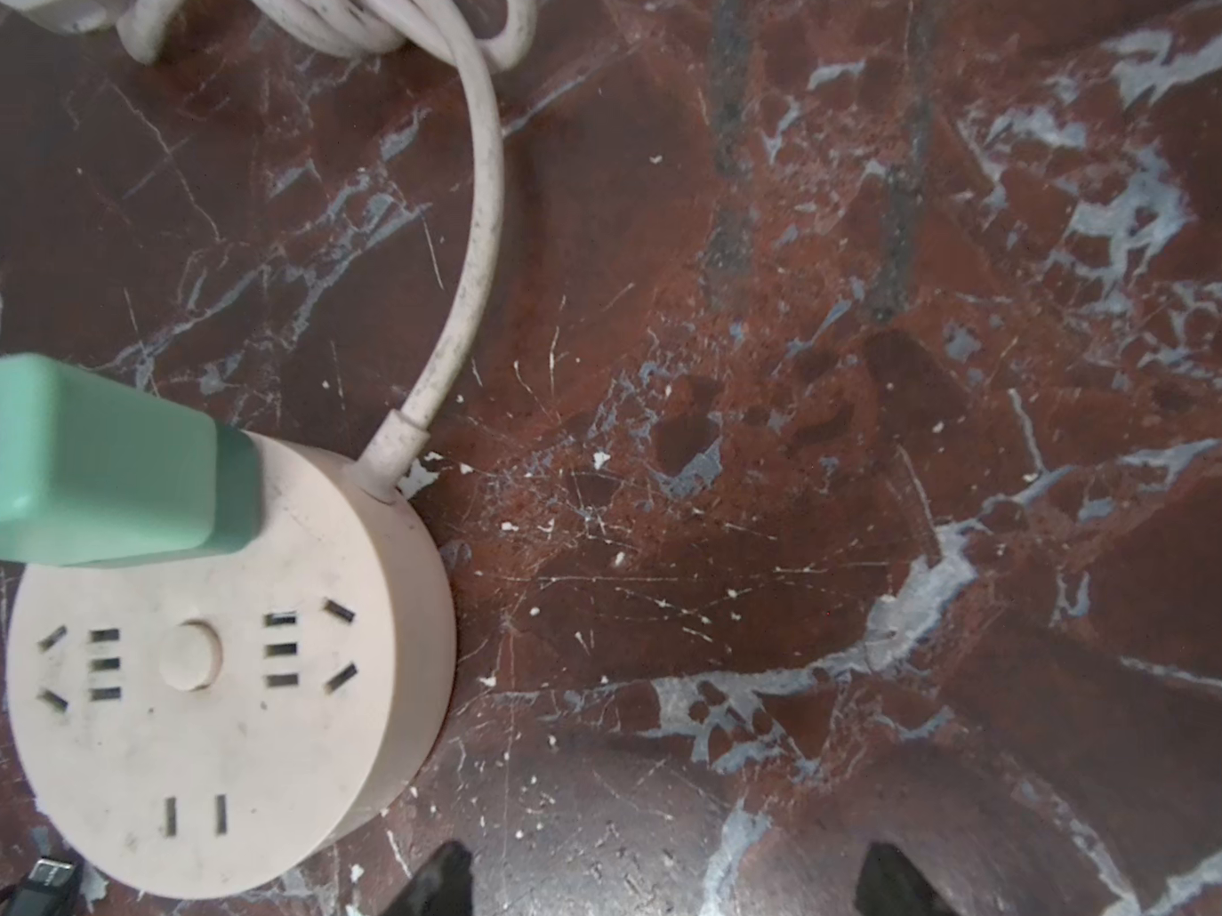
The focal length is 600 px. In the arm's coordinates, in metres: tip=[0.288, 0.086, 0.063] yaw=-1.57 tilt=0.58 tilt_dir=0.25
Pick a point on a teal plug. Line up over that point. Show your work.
Teal plug: at (13, 459)
Spot straight below the gripper: (687, 766)
Offset right in the image ≈ -0.095 m
Offset up in the image ≈ 0.061 m
Image right, in the arm's axes = (cos(yaw), sin(yaw)) = (cos(-1.57), sin(-1.57)) = (0.001, -1.000)
Image up, in the arm's axes = (-sin(yaw), cos(yaw)) = (1.000, 0.001)
Move = offset right * image right + offset up * image up = -0.095 * (0.001, -1.000) + 0.061 * (1.000, 0.001) = (0.061, 0.095) m
Target = tip + move = (0.288, 0.086) + (0.061, 0.095) = (0.349, 0.181) m
Length of the move = sqrt(0.061^2 + 0.095^2) = 0.113 m
Lined up to begin with (within 0.02 m)? 0.113 >= 0.02, so no
